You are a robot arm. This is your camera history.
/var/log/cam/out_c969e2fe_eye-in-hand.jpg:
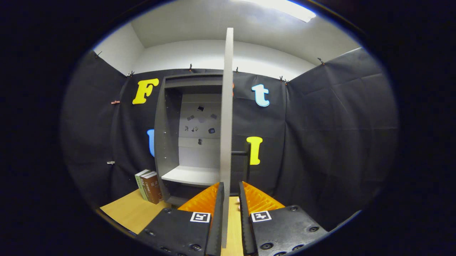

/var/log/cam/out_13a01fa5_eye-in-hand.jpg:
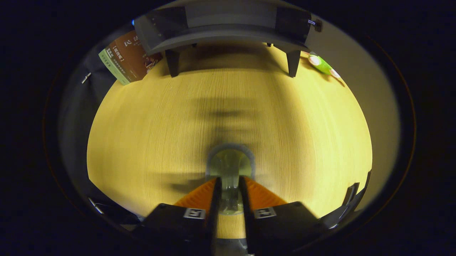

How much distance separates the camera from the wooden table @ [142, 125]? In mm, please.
Maybe 207 mm.
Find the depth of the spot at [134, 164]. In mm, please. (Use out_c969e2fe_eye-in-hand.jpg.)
The spot at [134, 164] sits about 751 mm away.
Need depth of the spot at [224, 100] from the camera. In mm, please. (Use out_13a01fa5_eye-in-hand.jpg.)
About 218 mm from the camera.
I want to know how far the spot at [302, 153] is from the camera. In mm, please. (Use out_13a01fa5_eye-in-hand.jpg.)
Its depth is about 186 mm.
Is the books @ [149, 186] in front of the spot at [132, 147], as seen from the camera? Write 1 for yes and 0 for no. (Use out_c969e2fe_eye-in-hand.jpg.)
1
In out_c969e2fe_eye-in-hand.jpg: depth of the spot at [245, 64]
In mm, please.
Roughly 1002 mm from the viewpoint.
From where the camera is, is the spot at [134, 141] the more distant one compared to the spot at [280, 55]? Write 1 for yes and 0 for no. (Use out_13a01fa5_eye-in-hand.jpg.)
0
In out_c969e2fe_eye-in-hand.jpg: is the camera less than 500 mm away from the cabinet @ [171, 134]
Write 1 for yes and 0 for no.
0
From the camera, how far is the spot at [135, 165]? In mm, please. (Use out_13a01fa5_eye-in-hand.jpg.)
Roughly 178 mm.
